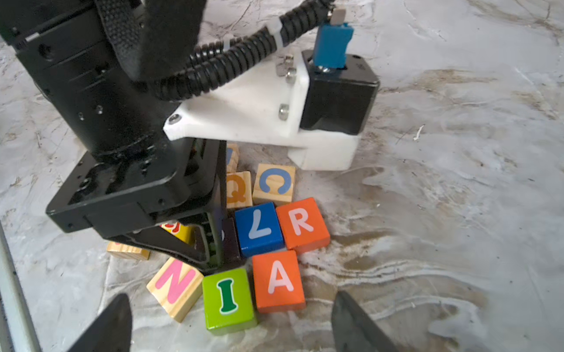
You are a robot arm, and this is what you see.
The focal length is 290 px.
Query: From this vantage point, how far off is the point at (195, 263)? Report lengths in cm. Format: JSON
Result: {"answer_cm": 18.7}
Query: What's the extra depth of the point at (562, 18) beyond the point at (522, 170)? Report lengths in cm. Format: JSON
Result: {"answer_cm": 8.7}
Query: distance the point at (94, 296) and the point at (195, 263)
Report lengths in cm. Format: JSON
Result: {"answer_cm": 8.9}
Query: How far is the point at (195, 306) from where the picture was taken? Report lengths in cm. Format: JSON
Result: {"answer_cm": 20.0}
Query: Along the viewing direction, how far away is the point at (94, 296)? Report lengths in cm. Format: JSON
Result: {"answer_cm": 20.5}
Query: Estimate how far the point at (562, 18) lies from the point at (522, 170) in the physical scene. Report lengths in cm. Format: JSON
Result: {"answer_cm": 20.0}
Query: What depth does the camera see the point at (259, 213) at? Report lengths in cm. Format: JSON
Result: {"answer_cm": 21.6}
Query: i need the depth for the point at (460, 192)
Report lengths in cm. Format: JSON
Result: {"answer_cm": 23.6}
